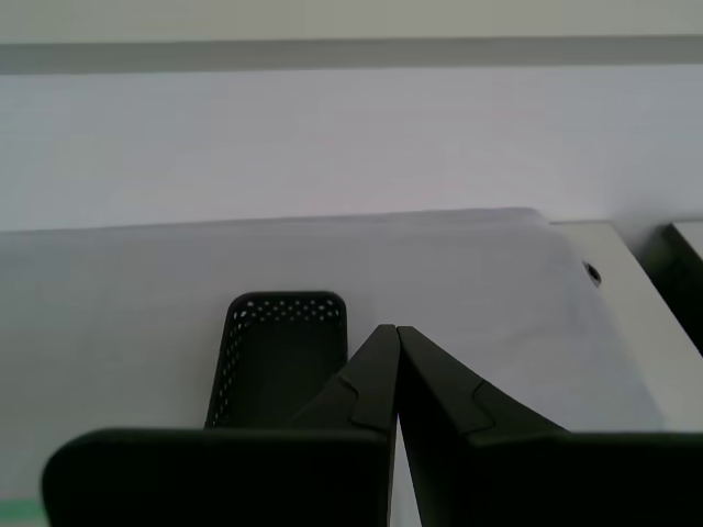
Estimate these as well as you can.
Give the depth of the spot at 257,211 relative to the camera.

63.0 centimeters

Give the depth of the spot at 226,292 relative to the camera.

57.2 centimeters

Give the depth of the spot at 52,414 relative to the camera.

45.8 centimeters

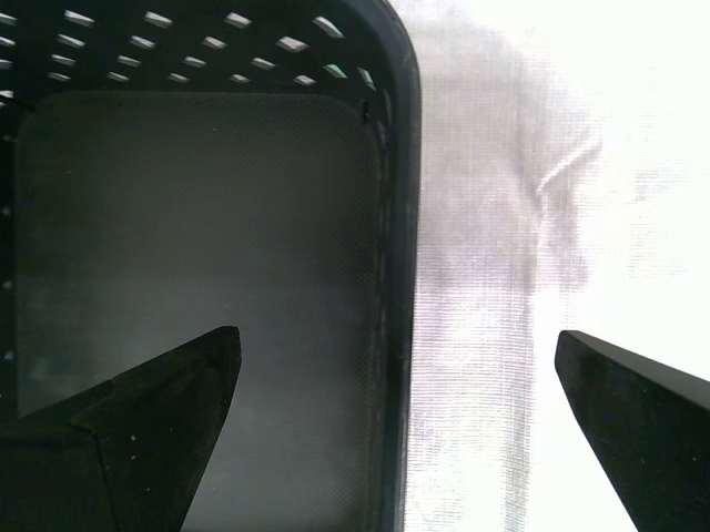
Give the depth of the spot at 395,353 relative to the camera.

8.5 centimeters

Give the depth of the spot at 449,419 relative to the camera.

14.0 centimeters

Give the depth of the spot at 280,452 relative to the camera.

14.2 centimeters

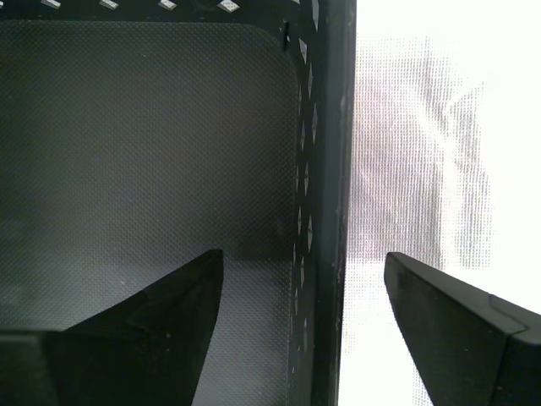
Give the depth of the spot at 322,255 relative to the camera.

6.0 centimeters

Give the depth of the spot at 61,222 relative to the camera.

11.7 centimeters

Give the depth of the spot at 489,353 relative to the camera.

6.2 centimeters

